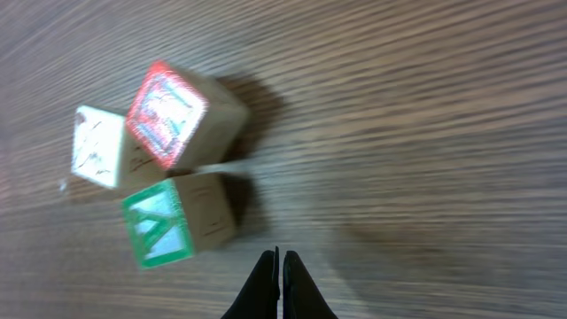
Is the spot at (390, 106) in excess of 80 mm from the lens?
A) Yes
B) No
A

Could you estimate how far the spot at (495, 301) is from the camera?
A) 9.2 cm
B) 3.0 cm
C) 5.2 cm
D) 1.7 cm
A

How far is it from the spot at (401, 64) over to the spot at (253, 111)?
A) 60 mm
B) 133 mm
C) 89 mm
A

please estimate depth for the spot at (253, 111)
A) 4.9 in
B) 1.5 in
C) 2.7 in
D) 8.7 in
A

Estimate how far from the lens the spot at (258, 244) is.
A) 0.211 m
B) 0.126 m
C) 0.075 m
B

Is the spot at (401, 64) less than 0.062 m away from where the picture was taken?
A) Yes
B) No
B

